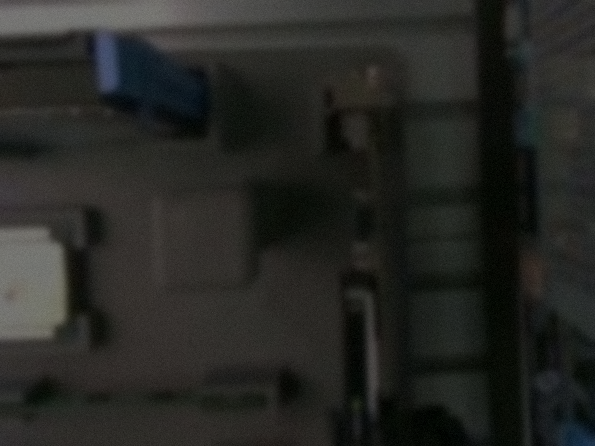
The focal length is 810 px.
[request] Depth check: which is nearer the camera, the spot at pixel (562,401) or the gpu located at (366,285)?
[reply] The gpu located at (366,285).
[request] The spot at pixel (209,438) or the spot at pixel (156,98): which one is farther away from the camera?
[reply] The spot at pixel (209,438).
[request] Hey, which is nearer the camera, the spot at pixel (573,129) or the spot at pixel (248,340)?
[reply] The spot at pixel (573,129).
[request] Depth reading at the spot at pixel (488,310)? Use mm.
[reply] 362 mm.
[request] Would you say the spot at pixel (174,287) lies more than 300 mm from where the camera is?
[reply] No.
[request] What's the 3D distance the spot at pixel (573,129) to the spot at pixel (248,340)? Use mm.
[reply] 187 mm.
